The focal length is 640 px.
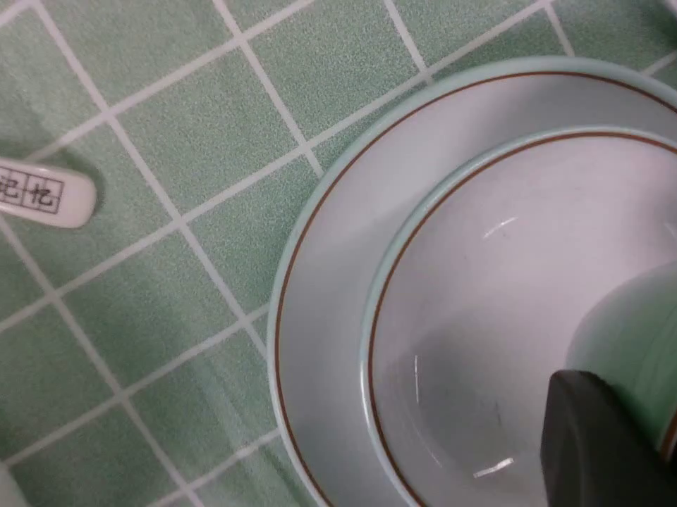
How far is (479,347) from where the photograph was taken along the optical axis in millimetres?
206

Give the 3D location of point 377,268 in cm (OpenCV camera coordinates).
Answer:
(1.3, 0.5, 20.4)

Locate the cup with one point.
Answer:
[670, 331]

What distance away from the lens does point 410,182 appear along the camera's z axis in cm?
19.9

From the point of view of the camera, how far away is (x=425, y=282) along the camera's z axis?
195 millimetres

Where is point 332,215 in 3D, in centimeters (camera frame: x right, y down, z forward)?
(-0.2, -1.2, 19.5)

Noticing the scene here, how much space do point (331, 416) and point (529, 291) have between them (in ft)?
0.250

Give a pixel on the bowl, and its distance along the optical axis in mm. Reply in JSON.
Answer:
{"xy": [508, 281], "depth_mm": 205}

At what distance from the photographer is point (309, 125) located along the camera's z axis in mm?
209

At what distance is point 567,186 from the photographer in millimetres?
198

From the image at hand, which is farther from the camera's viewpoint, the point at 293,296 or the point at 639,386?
the point at 293,296

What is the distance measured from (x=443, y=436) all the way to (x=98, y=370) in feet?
0.376

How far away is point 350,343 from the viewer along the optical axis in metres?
0.205

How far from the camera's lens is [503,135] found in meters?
0.202

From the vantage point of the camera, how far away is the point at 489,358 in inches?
8.16

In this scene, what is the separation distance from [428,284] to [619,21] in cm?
11.5

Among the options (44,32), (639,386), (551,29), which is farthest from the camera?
(551,29)
